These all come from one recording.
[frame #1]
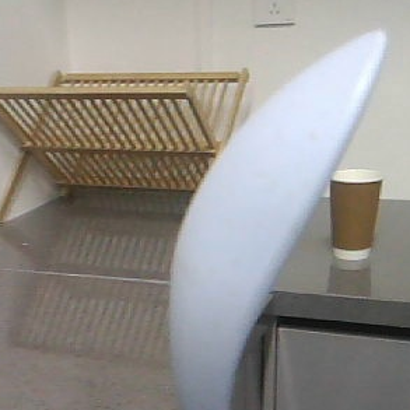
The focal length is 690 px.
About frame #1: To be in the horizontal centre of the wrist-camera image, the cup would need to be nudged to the left.
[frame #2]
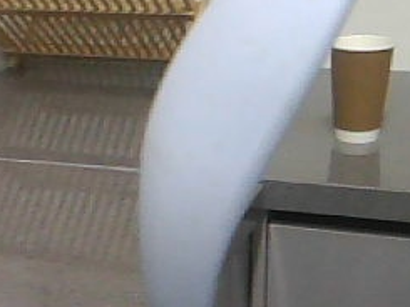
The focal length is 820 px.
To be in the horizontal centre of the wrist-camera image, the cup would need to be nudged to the left.
